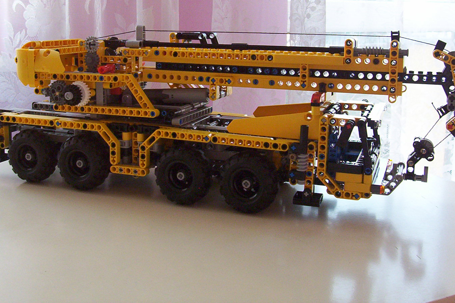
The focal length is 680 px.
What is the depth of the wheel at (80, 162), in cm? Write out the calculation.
Edges: (83, 134), (83, 190)
True span ≈ 5.6 cm
Span in the image = 190 - 134 = 56 px
Depth = focal length · true span / span in the image = 680 · 5.6 / 56 = 68.0 cm
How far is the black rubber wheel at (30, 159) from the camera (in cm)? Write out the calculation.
Edges: (32, 131), (32, 182)
True span ≈ 5.2 cm
Span in the image = 182 - 131 = 51 px
Depth = focal length · true span / span in the image = 680 · 5.2 / 51 = 69.3 cm
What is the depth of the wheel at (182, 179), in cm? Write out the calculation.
Edges: (182, 147), (183, 205)
True span ≈ 5.4 cm
Span in the image = √((183 - 182)² + (205 - 147)²) = 58 px
Depth = focal length · true span / span in the image = 680 · 5.4 / 58 = 63.3 cm
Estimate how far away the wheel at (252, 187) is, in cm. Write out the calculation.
Edges: (249, 153), (249, 213)
True span ≈ 5.4 cm
Span in the image = 213 - 153 = 60 px
Depth = focal length · true span / span in the image = 680 · 5.4 / 60 = 61.2 cm
